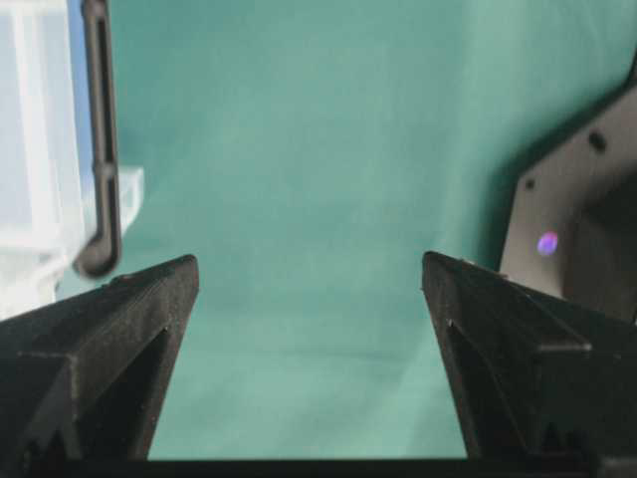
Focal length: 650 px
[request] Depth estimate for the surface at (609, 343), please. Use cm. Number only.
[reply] 9.3
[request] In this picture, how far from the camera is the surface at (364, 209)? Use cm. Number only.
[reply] 37.1
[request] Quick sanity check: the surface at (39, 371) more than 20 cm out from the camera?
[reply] no
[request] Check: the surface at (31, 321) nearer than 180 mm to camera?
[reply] yes
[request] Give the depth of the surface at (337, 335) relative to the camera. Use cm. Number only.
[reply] 40.4
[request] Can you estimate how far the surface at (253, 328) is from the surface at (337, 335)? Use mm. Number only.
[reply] 53
